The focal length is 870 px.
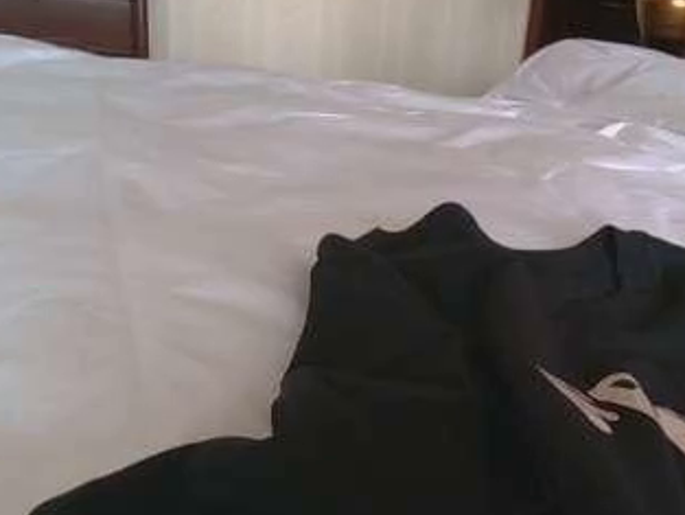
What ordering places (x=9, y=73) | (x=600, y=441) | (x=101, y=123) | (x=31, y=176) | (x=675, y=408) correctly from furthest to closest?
(x=9, y=73), (x=101, y=123), (x=31, y=176), (x=675, y=408), (x=600, y=441)

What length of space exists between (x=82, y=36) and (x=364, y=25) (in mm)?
1142

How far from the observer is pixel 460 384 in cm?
33.4

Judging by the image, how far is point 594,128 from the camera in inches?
48.70

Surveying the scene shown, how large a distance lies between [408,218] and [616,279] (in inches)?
6.29

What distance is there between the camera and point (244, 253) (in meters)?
0.491

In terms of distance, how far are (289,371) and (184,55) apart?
124.68 inches

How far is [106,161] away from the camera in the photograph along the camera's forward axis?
665 mm

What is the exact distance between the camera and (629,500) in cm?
23.5

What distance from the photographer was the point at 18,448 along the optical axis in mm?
291

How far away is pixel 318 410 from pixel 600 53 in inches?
54.78

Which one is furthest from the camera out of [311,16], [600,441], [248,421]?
[311,16]

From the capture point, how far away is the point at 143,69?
4.186ft

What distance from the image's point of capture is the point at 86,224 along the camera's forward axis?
0.505m

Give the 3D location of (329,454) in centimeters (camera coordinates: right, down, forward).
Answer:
(-0.4, 6.1, 26.5)

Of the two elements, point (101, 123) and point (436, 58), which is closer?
point (101, 123)

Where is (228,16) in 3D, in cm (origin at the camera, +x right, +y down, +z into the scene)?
(-39.8, -86.8, 339.2)

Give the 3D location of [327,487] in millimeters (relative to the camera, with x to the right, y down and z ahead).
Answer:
(-4, 66, 247)

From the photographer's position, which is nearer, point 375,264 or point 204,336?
point 204,336

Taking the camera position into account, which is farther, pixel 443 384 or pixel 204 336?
pixel 204 336

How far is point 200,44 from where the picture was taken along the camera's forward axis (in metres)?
3.386

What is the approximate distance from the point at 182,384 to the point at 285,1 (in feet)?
10.679

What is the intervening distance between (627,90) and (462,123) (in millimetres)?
448
